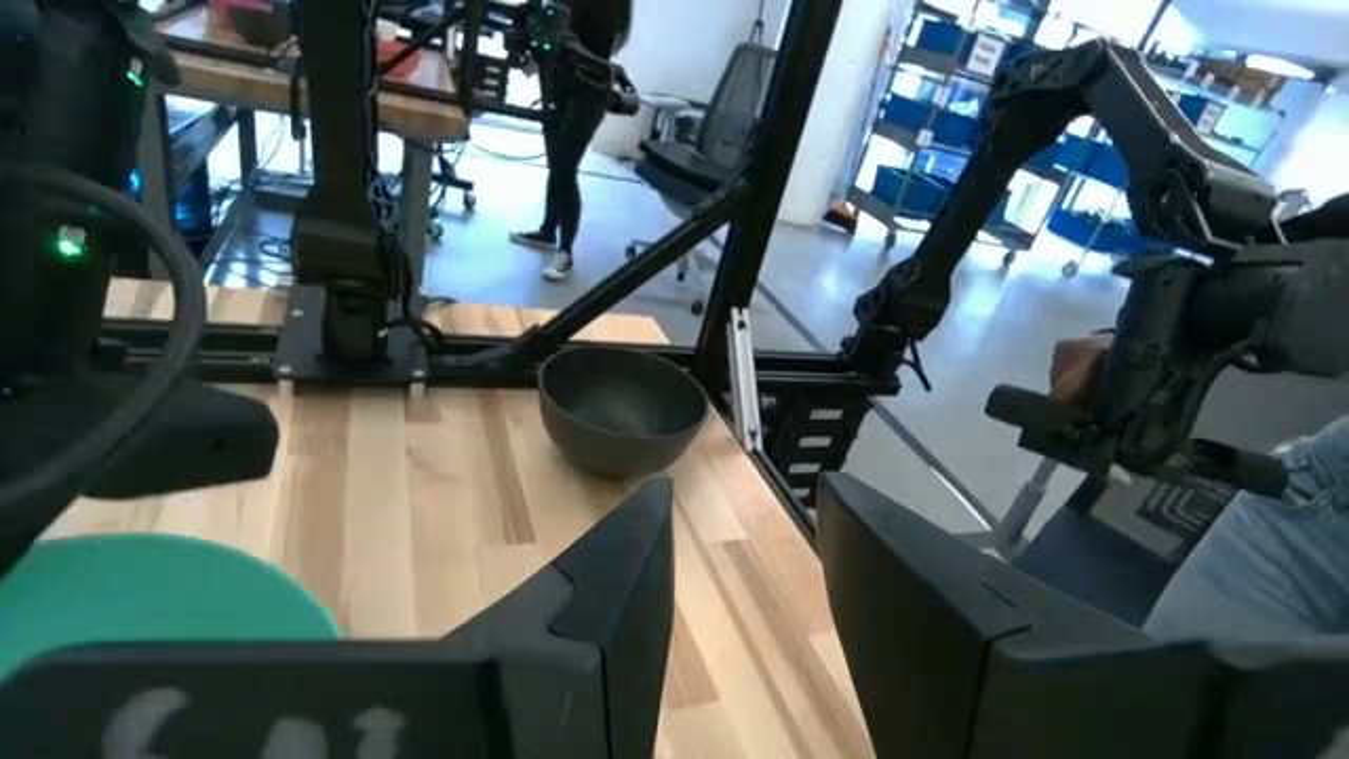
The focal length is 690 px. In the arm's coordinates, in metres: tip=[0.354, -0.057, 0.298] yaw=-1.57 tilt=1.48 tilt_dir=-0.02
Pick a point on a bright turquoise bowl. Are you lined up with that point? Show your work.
Bright turquoise bowl: pixel (100, 589)
Where the gripper would land if it went straight down: below the picture
Offset right in the picture: about -0.180 m
Offset up in the picture: about 0.086 m
Picture right, in the arm's axes = (cos(yaw), sin(yaw)) = (cos(-1.57), sin(-1.57)) = (0.001, -1.000)
Picture up, in the arm's axes = (-sin(yaw), cos(yaw)) = (1.000, 0.001)
Move = offset right * picture right + offset up * picture up = -0.180 * (0.001, -1.000) + 0.086 * (1.000, 0.001) = (0.086, 0.180) m
Goal = tip + move = (0.354, -0.057) + (0.086, 0.180) = (0.440, 0.123) m
Distance to move = sqrt(0.086^2 + 0.180^2) = 0.199 m
Lined up (within 0.02 m)? 0.199 >= 0.02, so no
